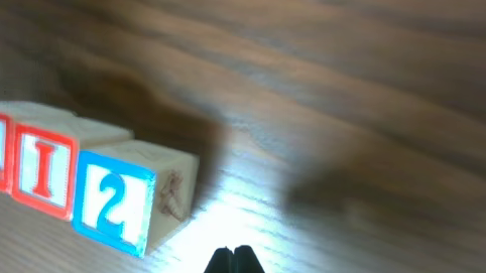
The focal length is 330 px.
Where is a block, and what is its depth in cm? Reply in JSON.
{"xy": [136, 174], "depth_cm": 9.8}
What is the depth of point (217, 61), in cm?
11.7
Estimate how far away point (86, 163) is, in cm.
10.4
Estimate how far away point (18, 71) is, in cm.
15.0
